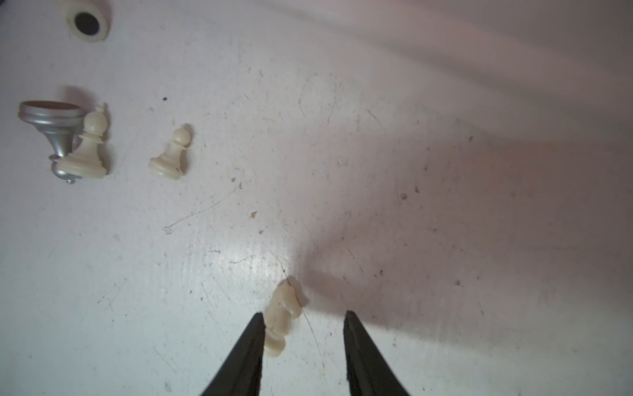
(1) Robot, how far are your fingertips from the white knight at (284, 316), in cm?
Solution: 2.5 centimeters
